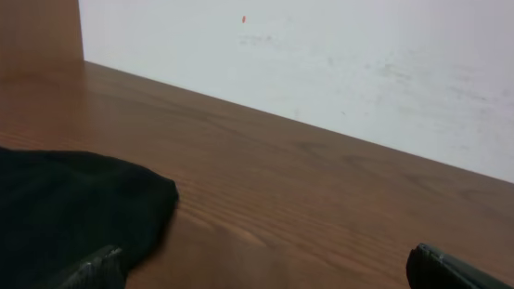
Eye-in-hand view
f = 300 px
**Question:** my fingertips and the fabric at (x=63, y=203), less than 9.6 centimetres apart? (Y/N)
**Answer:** N

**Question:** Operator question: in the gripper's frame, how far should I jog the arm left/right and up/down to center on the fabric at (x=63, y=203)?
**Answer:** left: 17.4 centimetres; down: 7.7 centimetres

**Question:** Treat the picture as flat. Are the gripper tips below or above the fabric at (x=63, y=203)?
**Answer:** below

